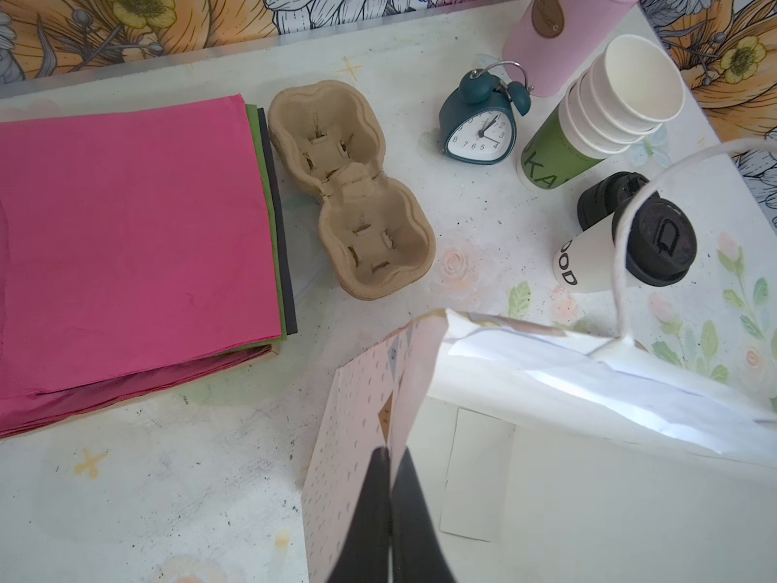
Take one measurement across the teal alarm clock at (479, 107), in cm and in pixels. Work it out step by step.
Physical size ≈ 8.0 cm
Edge pixels: (449, 95), (515, 123)
Size in pixels = √((515 − 449)² + (123 − 95)²) = 72 px
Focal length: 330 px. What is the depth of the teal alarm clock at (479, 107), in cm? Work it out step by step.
Distance from the camera = focal length × physical size / size in pixels = 330 × 8.0 / 72 = 36.7 cm
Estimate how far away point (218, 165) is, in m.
0.28
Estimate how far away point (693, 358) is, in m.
0.45
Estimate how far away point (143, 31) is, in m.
0.36
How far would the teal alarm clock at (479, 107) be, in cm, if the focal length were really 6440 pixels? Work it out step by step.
Distance from the camera = focal length × physical size / size in pixels = 6440 × 8.0 / 72 = 715.6 cm
